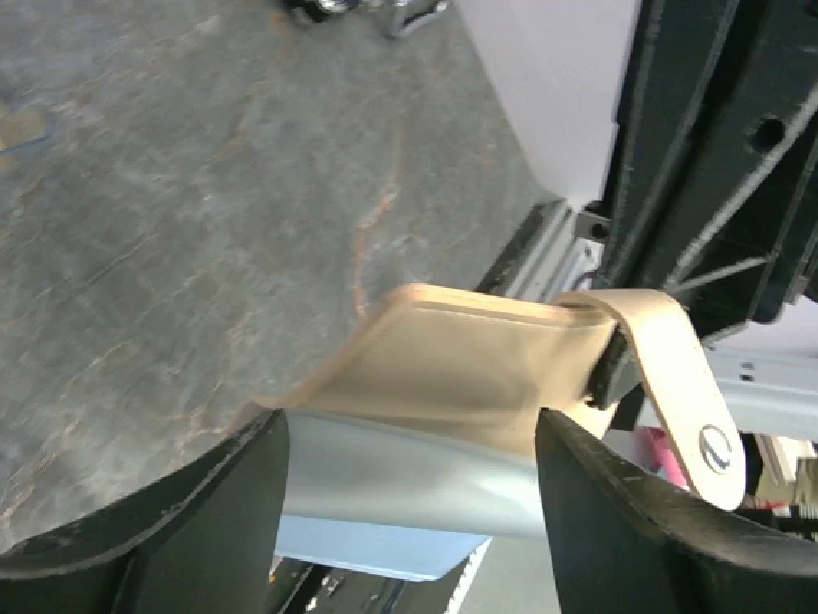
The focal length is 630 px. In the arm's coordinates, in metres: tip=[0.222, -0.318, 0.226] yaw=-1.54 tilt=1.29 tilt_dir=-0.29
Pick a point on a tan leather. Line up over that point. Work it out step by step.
Tan leather: at (449, 367)
Spot straight below the gripper: (72, 468)
Gap right in the image ≈ -0.008 m (as if seen from straight overhead; perspective puts the point's pixel right of the landing spot)
Gap up in the image ≈ 0.010 m
Image right, in the arm's axes = (cos(yaw), sin(yaw)) = (cos(-1.54), sin(-1.54)) = (0.031, -1.000)
Image up, in the arm's axes = (-sin(yaw), cos(yaw)) = (1.000, 0.031)
Move = gap right × image right + gap up × image up = -0.008 × (0.031, -1.000) + 0.010 × (1.000, 0.031) = (0.010, 0.008) m
Goal = tip + move = (0.222, -0.318) + (0.010, 0.008) = (0.232, -0.310) m
Length of the move = √(0.010² + 0.008²) = 0.013 m
Lined up before moving (within 0.02 m)? 0.013 < 0.02, so yes
